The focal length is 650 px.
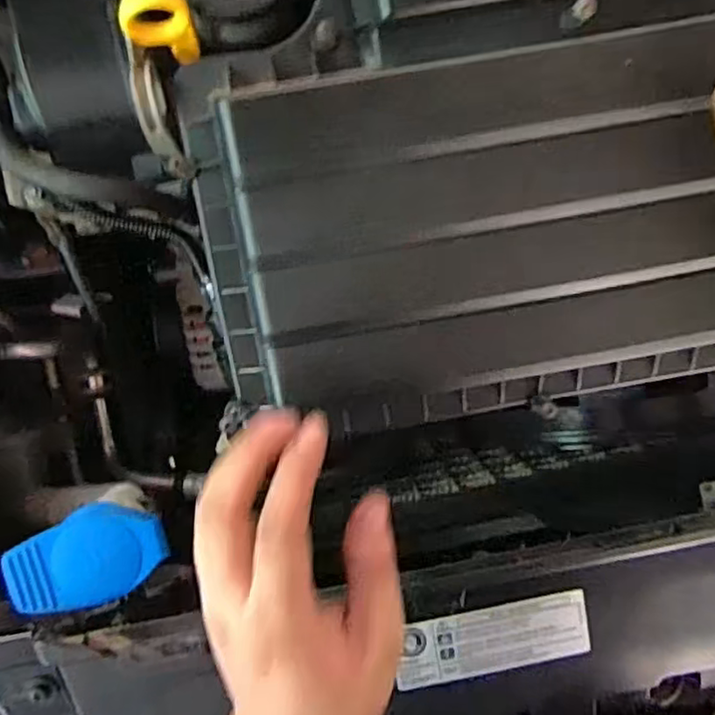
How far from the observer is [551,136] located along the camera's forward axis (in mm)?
340

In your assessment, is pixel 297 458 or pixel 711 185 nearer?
pixel 297 458

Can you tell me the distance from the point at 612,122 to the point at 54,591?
0.44m

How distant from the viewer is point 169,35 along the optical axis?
32.8cm

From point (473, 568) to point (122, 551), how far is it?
0.23m

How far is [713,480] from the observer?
0.55m

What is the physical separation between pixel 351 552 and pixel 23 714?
1.049 feet

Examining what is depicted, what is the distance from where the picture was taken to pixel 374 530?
0.952 feet

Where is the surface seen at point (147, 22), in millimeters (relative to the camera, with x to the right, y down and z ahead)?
(-106, -170, 319)

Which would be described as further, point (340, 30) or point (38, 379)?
point (38, 379)

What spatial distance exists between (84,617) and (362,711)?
26.7 centimetres

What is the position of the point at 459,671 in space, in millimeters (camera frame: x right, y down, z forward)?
(69, 208, 455)

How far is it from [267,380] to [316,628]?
0.459 feet

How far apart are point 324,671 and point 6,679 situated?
293 mm

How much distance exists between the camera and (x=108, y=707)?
0.47 meters

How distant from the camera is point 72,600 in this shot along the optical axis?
1.456ft

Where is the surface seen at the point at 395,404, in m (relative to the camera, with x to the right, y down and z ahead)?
(0.022, 0.027, 0.381)

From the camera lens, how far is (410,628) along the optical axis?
44.3 centimetres

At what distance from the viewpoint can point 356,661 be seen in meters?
0.28

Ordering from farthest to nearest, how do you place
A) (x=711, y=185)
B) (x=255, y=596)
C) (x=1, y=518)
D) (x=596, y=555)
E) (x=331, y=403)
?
(x=1, y=518) → (x=596, y=555) → (x=331, y=403) → (x=711, y=185) → (x=255, y=596)

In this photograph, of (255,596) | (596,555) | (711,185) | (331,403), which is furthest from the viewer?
(596,555)

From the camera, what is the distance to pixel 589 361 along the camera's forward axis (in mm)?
380

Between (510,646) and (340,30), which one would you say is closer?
(340,30)
